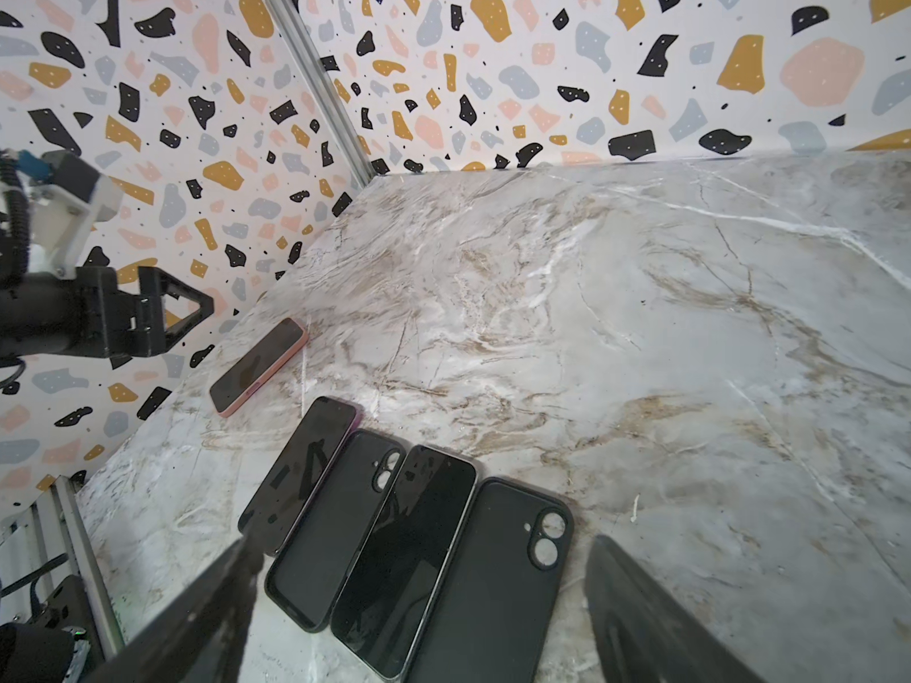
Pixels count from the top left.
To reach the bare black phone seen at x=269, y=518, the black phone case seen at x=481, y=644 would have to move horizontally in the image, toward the left.
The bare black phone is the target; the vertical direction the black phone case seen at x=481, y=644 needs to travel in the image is up.
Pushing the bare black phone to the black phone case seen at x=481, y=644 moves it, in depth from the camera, closer
